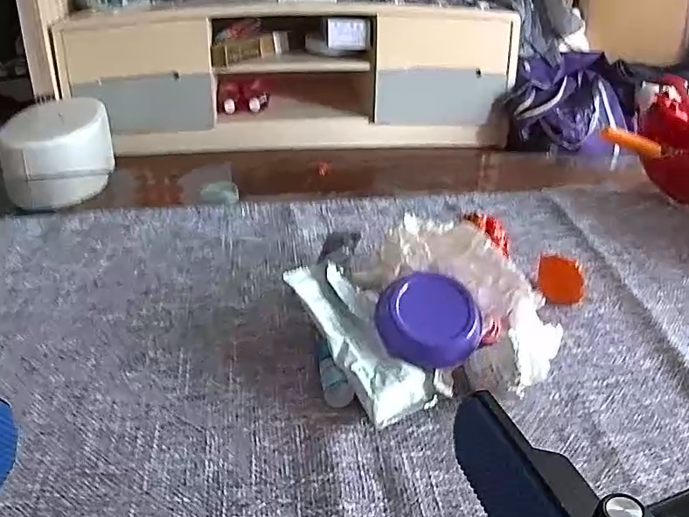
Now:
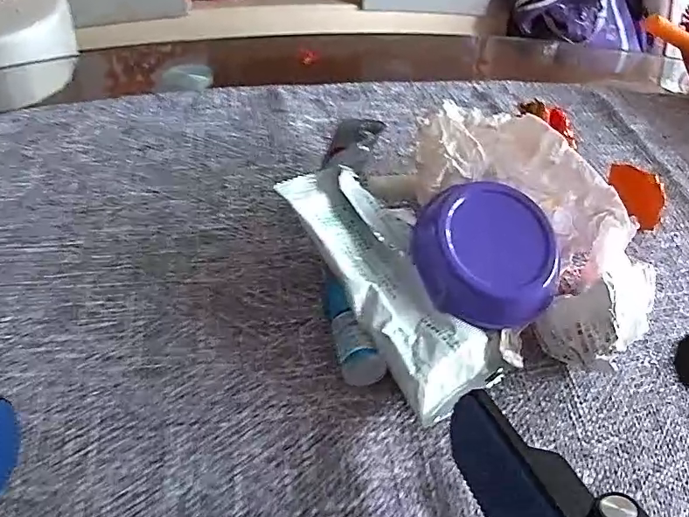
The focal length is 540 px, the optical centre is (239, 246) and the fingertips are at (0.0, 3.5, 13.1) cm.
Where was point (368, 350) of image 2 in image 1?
[341, 381]
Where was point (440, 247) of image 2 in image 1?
[391, 315]
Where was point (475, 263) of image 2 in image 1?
[416, 325]
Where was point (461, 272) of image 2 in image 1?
[406, 331]
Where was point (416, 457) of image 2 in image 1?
[374, 451]
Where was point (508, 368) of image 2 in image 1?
[440, 396]
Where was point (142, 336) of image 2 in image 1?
[189, 375]
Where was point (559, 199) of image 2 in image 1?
[480, 281]
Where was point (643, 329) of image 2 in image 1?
[545, 371]
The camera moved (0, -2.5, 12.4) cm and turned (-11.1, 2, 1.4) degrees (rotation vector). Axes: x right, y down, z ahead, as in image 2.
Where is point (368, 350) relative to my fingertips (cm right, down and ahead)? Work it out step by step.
In image 1: (341, 381)
Lens distortion: small
Without the rotation = (341, 381) rotated by (11.1, -2, -1.4) degrees = (321, 271)
Parallax in y = 271 − 350 = -79 px
Pixels from centre = 271 − 246 = 25 px
Depth = (focal length × move down − pixels from centre × move ahead) ÷ parallax = (540 × (-2.5) − 25 × 12.4) ÷ (-79) = (-1350 − 310) ÷ (-79) = -1660 ÷ (-79) = 21.0 cm
Right of the camera ≈ 5.2 cm
Down from the camera ≈ 4.2 cm
Offset = (right, down, depth) − fingertips = (5.2, 4.2, 21.0) − (0.0, 3.5, 13.1) = (5.2, 0.7, 7.9) cm
Between the fingers? no
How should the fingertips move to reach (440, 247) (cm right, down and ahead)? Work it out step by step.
In image 1: (391, 315)
Lens distortion: small
Without the rotation = (391, 315) rotated by (11.1, -2, -1.4) degrees = (370, 206)
Parallax in x = 370 − 440 = -70 px
Pixels from centre = 370 − 239 = 131 px
Depth = (focal length × move right − pixels from centre × move ahead) ÷ parallax = (540 × 0 − 131 × 12.4) ÷ (-70) = (0 − 1624.4) ÷ (-70) = -1624.4 ÷ (-70) = 23.2 cm
Right of the camera ≈ 9.0 cm
Down from the camera ≈ 0.0 cm
Offset = (right, down, depth) − fingertips = (9.0, 0.0, 23.2) − (0.0, 3.5, 13.1) = (9.0, -3.5, 10.1) cm
Between the fingers? no
